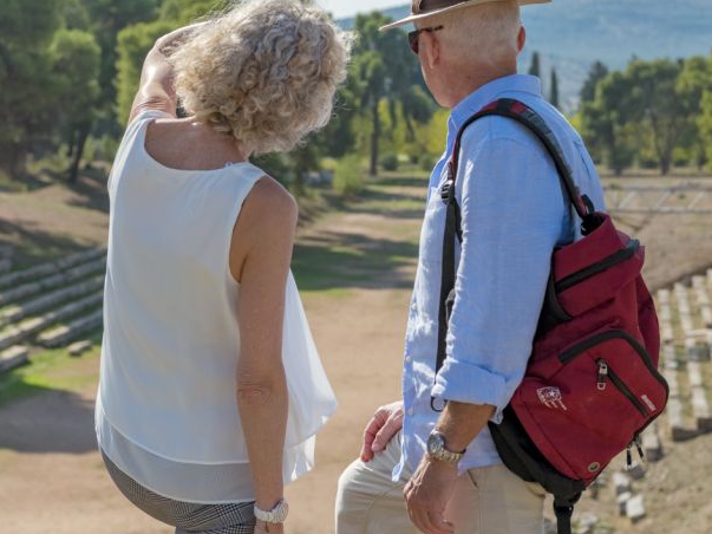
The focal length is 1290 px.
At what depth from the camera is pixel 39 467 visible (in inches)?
574

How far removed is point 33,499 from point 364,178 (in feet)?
161

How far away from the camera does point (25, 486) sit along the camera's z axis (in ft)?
45.3

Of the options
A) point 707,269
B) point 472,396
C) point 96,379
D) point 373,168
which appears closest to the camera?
point 472,396

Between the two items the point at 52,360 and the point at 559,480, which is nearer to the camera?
the point at 559,480

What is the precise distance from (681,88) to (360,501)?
211ft

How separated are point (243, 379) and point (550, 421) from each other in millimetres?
646

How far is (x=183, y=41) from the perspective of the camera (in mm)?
3179

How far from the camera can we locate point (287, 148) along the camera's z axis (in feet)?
9.17

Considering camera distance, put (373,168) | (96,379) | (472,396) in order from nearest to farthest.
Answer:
(472,396) → (96,379) → (373,168)

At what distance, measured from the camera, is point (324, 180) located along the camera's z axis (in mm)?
55596

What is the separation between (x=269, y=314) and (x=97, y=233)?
95.0ft

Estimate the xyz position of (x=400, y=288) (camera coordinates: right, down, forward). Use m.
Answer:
(1.01, 0.49, 29.07)

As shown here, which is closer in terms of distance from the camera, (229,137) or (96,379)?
(229,137)

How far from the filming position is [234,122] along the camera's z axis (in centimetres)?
272

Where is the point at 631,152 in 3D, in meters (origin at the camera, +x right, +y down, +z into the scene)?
(14.39, -5.96, 66.78)

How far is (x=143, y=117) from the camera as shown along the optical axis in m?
2.99

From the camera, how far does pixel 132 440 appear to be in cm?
285

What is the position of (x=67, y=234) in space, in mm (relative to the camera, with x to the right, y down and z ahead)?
(-6545, -745, 29808)

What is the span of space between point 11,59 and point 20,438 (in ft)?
56.6

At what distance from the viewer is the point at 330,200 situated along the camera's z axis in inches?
1957

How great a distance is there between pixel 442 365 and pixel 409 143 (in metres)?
69.5
